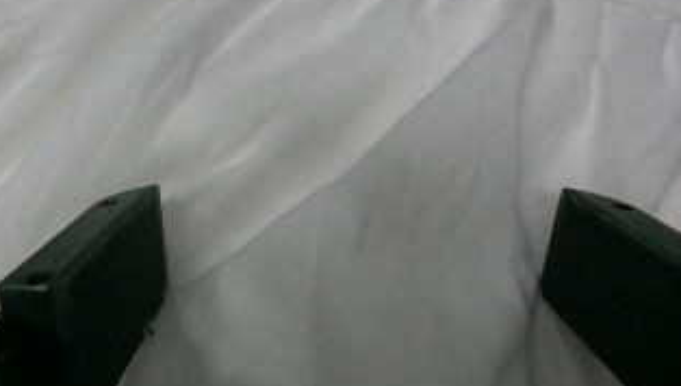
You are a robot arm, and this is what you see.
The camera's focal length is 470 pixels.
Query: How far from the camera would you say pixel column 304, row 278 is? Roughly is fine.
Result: 0.10 meters
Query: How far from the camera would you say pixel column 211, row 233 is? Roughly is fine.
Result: 0.10 meters
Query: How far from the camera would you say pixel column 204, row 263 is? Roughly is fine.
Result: 0.10 meters
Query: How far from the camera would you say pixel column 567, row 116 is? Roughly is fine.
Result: 0.14 meters
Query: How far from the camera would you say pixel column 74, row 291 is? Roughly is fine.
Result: 0.06 meters
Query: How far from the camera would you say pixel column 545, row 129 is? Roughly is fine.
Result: 0.14 meters
